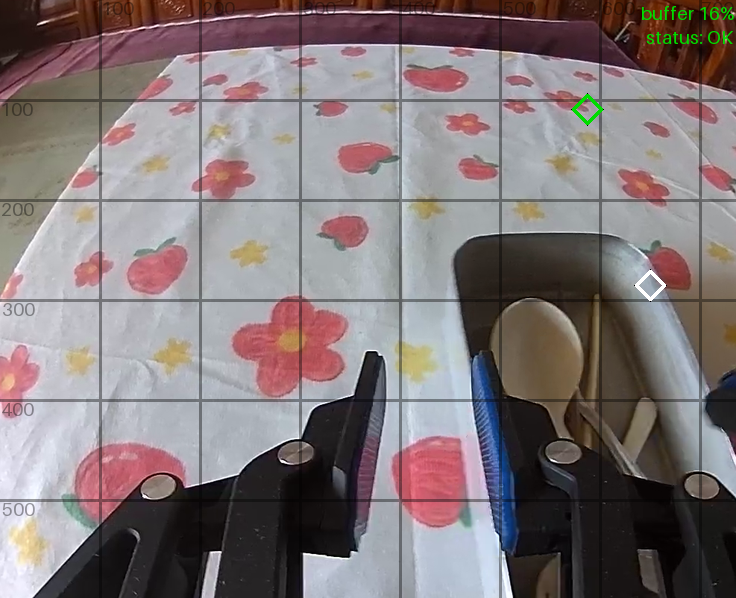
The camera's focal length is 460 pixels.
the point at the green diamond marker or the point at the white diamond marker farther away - the point at the green diamond marker
